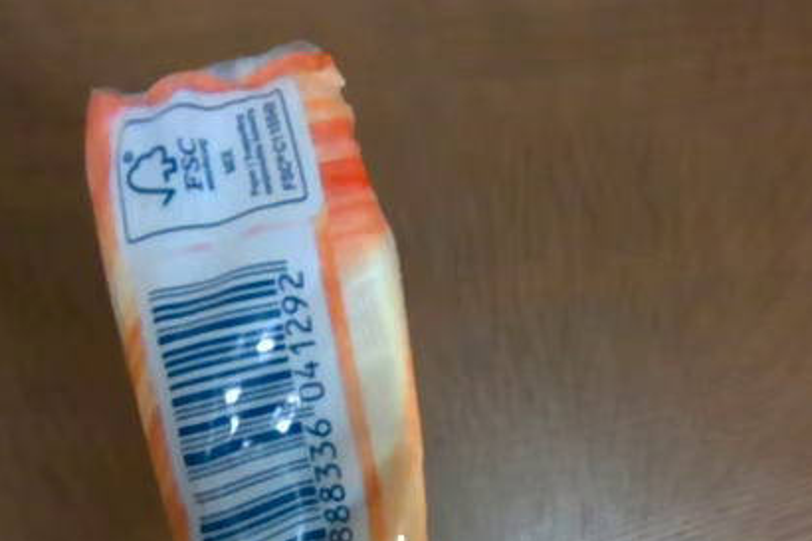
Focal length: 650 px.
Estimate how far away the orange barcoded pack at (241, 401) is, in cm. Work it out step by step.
Physical span ≈ 2.5 cm
Endpoints: (146, 425), (408, 362)
Span in pixels = √((408 - 146)² + (425 - 362)²) = 269 px
Distance = focal length × physical span / span in pixels = 650 × 2.5 / 269 = 6.0 cm
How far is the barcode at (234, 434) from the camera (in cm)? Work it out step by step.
Physical span ≈ 1.2 cm
Endpoints: (180, 445), (310, 420)
Span in pixels = √((310 - 180)² + (445 - 420)²) = 132 px
Distance = focal length × physical span / span in pixels = 650 × 1.2 / 132 = 5.9 cm
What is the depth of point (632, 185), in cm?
14.3
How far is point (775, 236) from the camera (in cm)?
15.4
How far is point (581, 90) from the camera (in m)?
0.140
